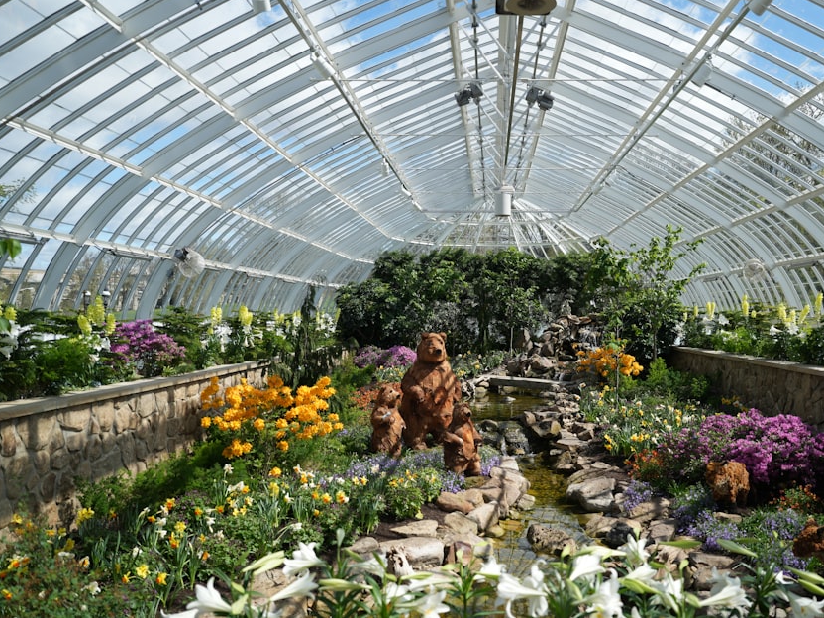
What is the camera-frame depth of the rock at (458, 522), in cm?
624.6
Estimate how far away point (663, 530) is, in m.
6.020
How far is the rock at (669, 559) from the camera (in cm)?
537.5
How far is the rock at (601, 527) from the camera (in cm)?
654.3
